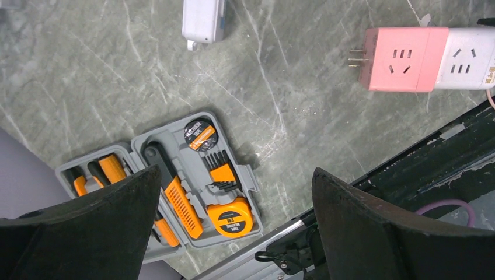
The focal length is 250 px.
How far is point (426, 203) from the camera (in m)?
0.357
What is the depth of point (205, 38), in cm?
22.4
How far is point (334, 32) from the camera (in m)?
0.287
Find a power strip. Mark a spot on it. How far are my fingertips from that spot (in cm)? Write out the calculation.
Where the fingertips would meet: at (236, 171), depth ≈ 14.9 cm
Power strip: at (417, 59), depth ≈ 23.4 cm
Ahead = object depth − fingertip depth = 23.4 − 14.9 = 8.5 cm
Right of the fingertips ≈ 16.6 cm
Down from the fingertips ≈ -9.4 cm
Straight-line distance = √(ahead² + right² + down²) = √(8.5² + 16.6² + (-9.4)²) = 20.9 cm
